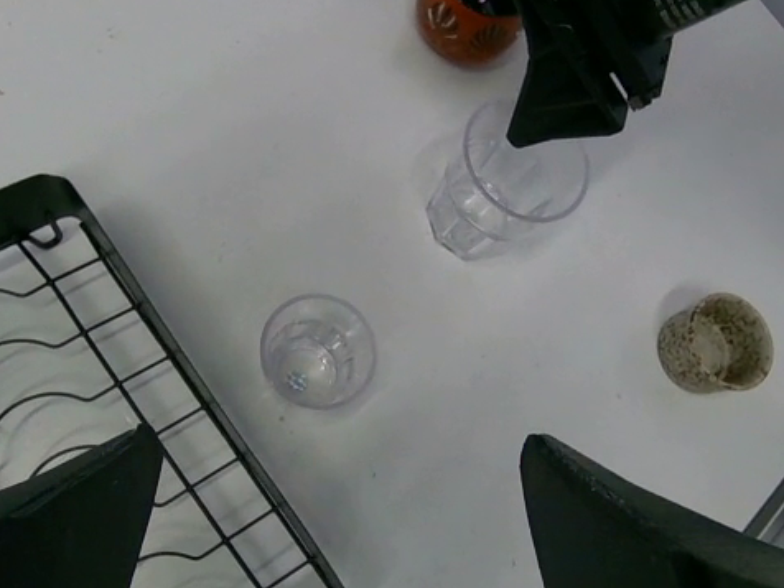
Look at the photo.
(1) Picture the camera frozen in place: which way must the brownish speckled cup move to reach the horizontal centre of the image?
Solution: Left
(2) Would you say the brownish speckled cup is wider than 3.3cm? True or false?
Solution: True
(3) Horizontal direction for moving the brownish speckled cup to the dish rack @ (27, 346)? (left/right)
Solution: Left
